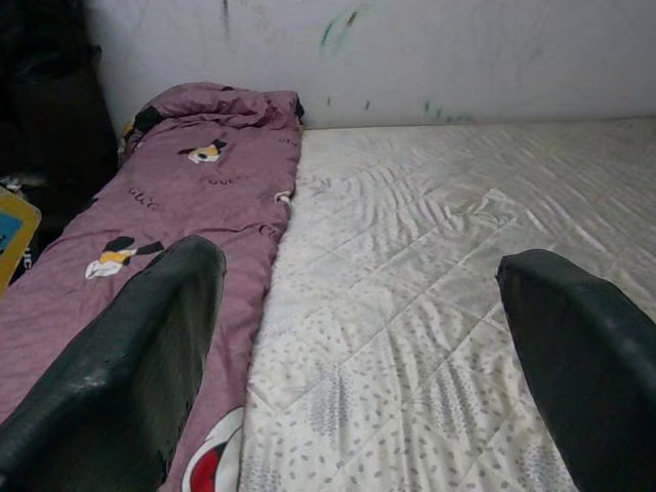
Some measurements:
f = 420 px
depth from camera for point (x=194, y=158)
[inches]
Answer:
About 41.1 inches
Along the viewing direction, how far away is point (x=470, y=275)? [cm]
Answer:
About 68.6 centimetres
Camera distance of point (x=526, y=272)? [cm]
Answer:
About 9.1 centimetres
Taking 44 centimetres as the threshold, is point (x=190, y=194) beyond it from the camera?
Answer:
Yep
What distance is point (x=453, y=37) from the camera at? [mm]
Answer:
About 1190 millimetres
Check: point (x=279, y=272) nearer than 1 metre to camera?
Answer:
Yep
